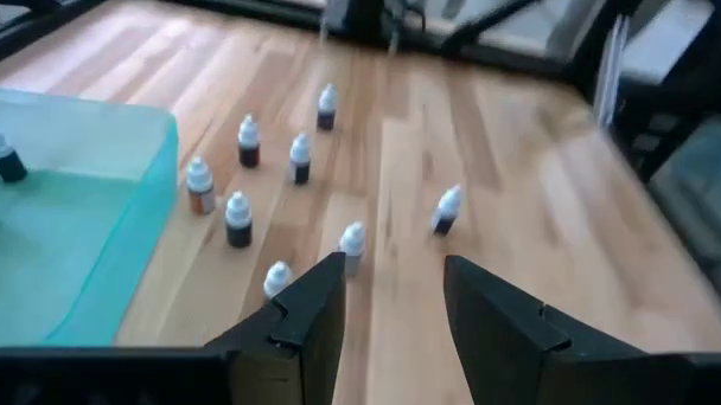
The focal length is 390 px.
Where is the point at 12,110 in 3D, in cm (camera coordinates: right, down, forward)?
(-24.7, -6.5, 27.6)

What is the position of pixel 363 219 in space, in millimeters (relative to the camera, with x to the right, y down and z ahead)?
(3, 15, 336)

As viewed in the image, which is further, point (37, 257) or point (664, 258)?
point (664, 258)

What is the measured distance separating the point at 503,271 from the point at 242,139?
25.1 centimetres

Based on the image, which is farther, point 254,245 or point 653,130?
point 653,130

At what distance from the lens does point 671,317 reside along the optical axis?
0.314m

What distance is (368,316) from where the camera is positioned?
27.2cm

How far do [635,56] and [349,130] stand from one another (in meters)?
0.601

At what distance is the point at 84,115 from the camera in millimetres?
284

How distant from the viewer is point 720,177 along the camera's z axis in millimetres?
2087

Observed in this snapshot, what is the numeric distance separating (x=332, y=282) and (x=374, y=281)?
0.214 metres

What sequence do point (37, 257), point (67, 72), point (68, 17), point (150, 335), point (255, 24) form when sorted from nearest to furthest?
1. point (150, 335)
2. point (37, 257)
3. point (67, 72)
4. point (68, 17)
5. point (255, 24)

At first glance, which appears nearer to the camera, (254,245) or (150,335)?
(150,335)

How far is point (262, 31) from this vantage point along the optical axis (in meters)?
0.584

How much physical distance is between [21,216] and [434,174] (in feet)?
1.141

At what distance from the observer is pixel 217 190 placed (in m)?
0.333

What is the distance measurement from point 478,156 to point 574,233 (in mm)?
131

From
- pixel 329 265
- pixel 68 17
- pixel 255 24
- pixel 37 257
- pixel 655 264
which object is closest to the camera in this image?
pixel 329 265

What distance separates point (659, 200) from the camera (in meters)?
0.432

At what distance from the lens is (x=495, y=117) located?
510 millimetres

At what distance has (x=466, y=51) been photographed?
620 millimetres

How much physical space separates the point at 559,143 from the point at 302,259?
1.234 ft

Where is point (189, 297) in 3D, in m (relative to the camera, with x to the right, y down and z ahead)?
(-0.116, 0.065, 0.260)
